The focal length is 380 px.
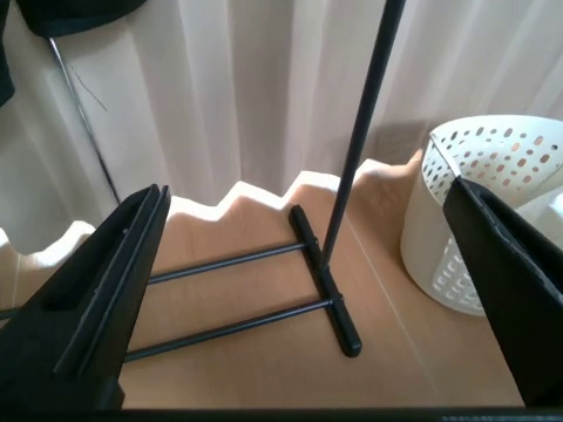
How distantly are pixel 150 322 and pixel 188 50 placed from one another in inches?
23.04

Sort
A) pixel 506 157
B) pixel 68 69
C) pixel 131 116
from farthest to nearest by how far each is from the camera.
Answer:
pixel 506 157
pixel 131 116
pixel 68 69

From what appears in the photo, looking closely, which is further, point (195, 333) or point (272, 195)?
point (272, 195)

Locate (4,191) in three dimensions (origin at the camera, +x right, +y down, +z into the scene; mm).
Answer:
(-575, -40, 786)

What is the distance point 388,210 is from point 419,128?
0.250 meters

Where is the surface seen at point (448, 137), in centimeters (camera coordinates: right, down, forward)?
(38.1, -16.7, 87.2)

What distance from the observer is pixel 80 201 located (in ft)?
2.916

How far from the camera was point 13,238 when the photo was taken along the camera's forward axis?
0.868m

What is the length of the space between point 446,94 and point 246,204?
0.616m

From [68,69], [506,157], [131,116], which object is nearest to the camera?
[68,69]

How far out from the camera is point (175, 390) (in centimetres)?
77.6

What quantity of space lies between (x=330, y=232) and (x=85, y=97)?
528 millimetres

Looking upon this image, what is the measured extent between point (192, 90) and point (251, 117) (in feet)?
0.624

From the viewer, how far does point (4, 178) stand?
2.532 ft

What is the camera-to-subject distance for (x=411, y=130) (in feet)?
3.600

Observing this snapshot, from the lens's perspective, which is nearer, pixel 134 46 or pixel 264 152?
pixel 134 46

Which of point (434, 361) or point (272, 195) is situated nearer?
point (434, 361)

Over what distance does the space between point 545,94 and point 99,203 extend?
125.3cm

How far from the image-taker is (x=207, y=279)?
0.942 meters

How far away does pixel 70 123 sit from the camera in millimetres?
683

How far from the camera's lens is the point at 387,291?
94.2 centimetres

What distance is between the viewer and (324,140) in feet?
3.455

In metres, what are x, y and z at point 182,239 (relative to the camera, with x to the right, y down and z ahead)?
(-0.262, 0.075, 1.017)
